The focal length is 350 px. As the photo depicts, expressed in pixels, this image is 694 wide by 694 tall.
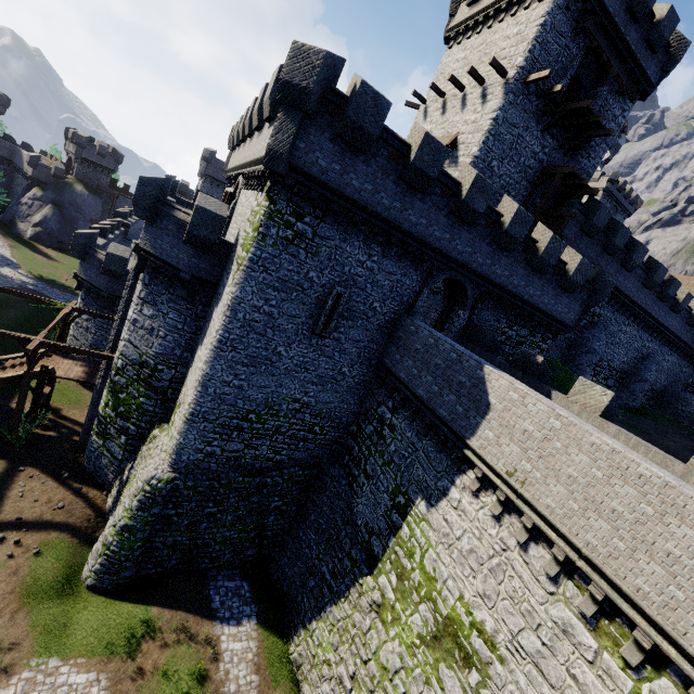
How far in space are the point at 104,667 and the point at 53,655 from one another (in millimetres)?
1842

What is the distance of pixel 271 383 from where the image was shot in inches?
631

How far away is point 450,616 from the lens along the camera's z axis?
1127cm

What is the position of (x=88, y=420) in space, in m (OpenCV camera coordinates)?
(-15.99, 4.53, 21.45)

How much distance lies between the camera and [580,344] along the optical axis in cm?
2795

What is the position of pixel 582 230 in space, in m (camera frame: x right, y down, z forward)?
(15.29, -7.56, 22.50)

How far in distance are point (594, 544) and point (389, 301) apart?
11.5 m

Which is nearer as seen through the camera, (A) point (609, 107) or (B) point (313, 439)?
(B) point (313, 439)

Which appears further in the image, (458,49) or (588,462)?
(458,49)

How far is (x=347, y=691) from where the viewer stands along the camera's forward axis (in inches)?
516

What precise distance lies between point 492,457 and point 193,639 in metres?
14.6

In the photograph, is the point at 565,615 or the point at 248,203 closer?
the point at 565,615

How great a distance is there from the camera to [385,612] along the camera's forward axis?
13516 mm

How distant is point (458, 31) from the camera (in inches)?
990

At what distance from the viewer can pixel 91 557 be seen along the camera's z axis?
15.4 m

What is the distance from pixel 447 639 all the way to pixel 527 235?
687 inches

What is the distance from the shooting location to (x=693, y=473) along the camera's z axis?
32.9 feet

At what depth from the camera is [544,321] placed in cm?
2095

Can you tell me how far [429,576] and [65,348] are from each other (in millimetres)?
20508

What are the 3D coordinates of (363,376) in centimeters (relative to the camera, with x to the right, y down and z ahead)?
(87, 154, 1789)

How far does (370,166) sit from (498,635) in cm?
1595

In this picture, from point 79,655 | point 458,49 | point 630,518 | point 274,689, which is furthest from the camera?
point 458,49

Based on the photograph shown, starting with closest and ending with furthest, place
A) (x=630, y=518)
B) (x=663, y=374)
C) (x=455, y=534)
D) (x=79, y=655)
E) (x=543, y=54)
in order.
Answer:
(x=630, y=518)
(x=455, y=534)
(x=79, y=655)
(x=543, y=54)
(x=663, y=374)
